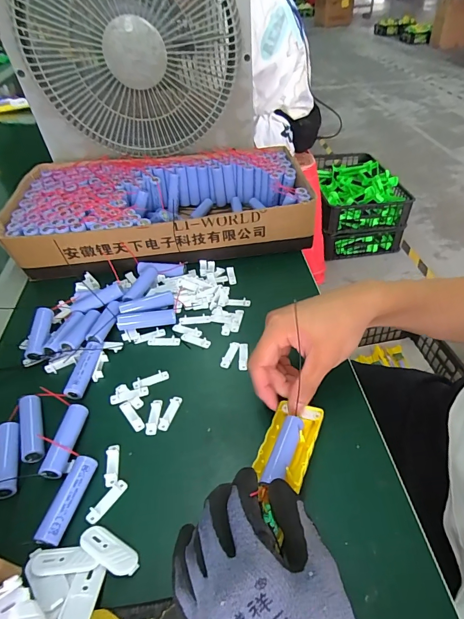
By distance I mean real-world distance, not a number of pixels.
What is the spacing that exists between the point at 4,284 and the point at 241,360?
0.36 meters

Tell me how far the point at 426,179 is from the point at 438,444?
89.36 inches

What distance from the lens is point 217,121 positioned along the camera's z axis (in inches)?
25.57

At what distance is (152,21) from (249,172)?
23.5cm

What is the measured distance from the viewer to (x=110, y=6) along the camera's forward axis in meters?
0.52

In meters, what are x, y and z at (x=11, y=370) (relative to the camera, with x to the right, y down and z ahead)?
(-0.239, 0.068, 0.420)

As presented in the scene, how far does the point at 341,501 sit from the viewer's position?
289 millimetres

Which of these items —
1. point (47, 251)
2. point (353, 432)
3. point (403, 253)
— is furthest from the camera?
point (403, 253)

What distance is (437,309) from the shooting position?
13.89 inches

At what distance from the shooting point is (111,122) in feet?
2.00

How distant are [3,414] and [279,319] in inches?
11.80

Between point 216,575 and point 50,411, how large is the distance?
9.14 inches

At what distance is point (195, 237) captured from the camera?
1.686ft

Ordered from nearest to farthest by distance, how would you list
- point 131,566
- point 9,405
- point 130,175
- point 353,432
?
point 131,566 < point 353,432 < point 9,405 < point 130,175

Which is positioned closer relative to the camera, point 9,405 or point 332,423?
point 332,423

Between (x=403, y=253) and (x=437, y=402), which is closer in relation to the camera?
(x=437, y=402)

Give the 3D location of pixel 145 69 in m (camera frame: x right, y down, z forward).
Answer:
(-0.121, -0.343, 0.557)

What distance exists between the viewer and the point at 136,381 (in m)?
0.39

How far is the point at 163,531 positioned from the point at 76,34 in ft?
1.99

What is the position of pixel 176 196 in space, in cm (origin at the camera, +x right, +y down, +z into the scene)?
(-8.9, -18.5, 62.9)

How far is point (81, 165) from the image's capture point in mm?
621

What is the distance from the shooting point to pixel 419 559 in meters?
0.25
